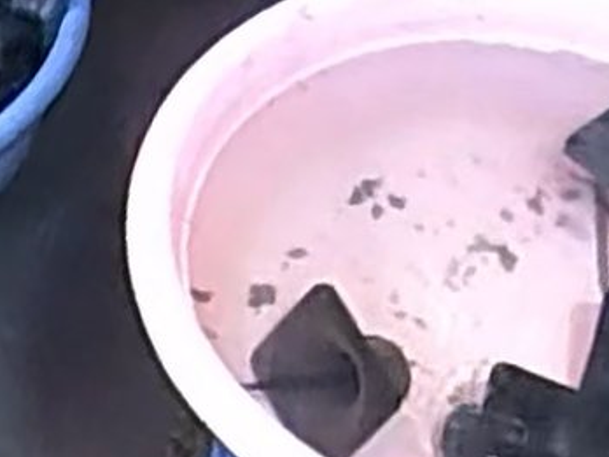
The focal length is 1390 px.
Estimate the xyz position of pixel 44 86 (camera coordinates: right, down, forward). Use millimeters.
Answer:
(-263, -144, 1398)

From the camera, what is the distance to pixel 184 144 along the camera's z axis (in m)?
0.833

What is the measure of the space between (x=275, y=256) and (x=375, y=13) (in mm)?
185

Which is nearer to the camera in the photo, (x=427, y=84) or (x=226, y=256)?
(x=226, y=256)

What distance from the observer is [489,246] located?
907mm

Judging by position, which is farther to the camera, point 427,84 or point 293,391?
point 427,84

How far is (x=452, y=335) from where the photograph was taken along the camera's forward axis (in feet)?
2.830

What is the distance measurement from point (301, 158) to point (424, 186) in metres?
0.082

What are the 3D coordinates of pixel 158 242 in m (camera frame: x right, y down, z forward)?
(-0.079, 0.008, 0.750)

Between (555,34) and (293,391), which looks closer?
(293,391)

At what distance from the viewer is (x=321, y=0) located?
91.8cm

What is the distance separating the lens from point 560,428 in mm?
785

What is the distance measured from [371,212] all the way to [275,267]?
0.083 metres

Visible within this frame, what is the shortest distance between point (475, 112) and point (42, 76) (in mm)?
593

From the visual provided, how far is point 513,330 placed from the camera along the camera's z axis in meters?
0.871

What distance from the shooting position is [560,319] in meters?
0.881

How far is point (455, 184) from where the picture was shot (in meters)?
0.922

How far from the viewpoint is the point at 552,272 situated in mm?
902

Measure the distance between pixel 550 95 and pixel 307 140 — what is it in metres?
0.161

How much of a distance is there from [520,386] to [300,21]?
0.269 meters

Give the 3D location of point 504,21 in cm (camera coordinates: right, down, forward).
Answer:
(13.0, -13.6, 94.2)
